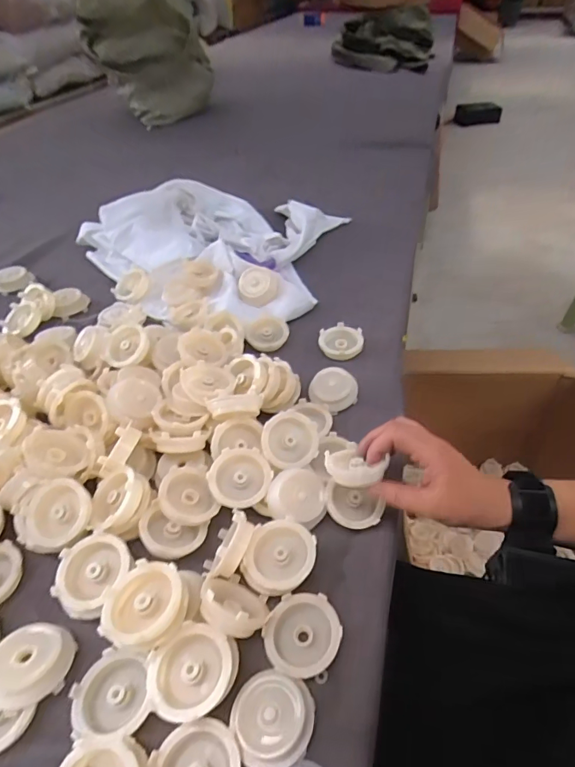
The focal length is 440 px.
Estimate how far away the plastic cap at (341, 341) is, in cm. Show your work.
Edges: (317, 341), (364, 341)
Actual span ≈ 5.8 cm
Span in pixels = 364 - 317 = 47 px
Distance from the camera = focal length · actual span / span in pixels = 440 · 5.8 / 47 = 54.3 cm
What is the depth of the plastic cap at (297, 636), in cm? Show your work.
Edges: (302, 593), (302, 679)
Actual span ≈ 6.4 cm
Span in pixels = 679 - 593 = 86 px
Distance from the camera = focal length · actual span / span in pixels = 440 · 6.4 / 86 = 32.7 cm
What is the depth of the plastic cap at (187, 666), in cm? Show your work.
Edges: (188, 621), (188, 722)
Actual span ≈ 6.8 cm
Span in pixels = 722 - 621 = 101 px
Distance from the camera = focal length · actual span / span in pixels = 440 · 6.8 / 101 = 29.6 cm
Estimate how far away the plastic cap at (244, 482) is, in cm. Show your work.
Edges: (206, 478), (273, 478)
Actual span ≈ 6.0 cm
Span in pixels = 273 - 206 = 67 px
Distance from the camera = focal length · actual span / span in pixels = 440 · 6.0 / 67 = 39.4 cm
